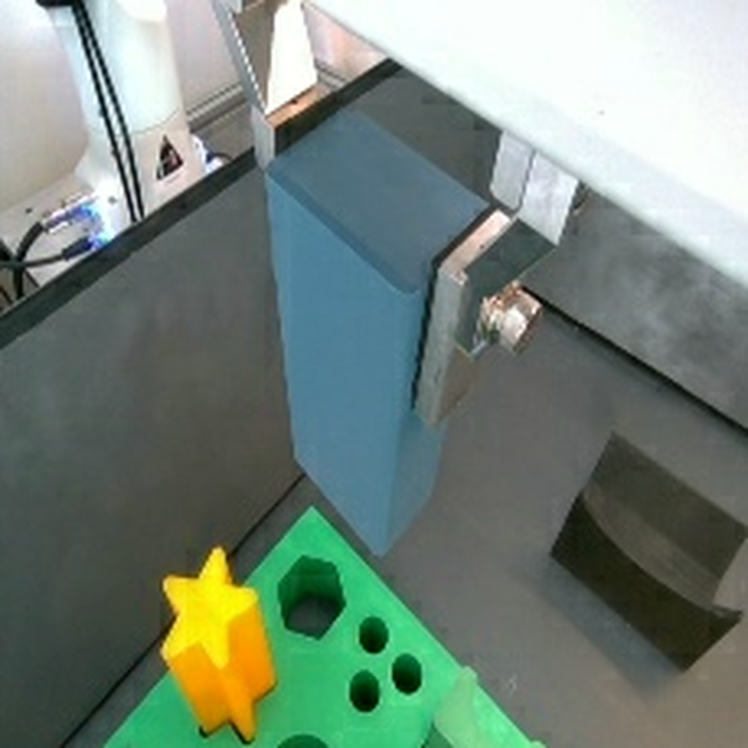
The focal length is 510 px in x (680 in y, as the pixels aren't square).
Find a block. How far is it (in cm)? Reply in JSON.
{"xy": [217, 648], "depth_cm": 27.0}
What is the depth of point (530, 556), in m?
0.46
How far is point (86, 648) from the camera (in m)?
0.40
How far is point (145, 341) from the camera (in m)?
0.42
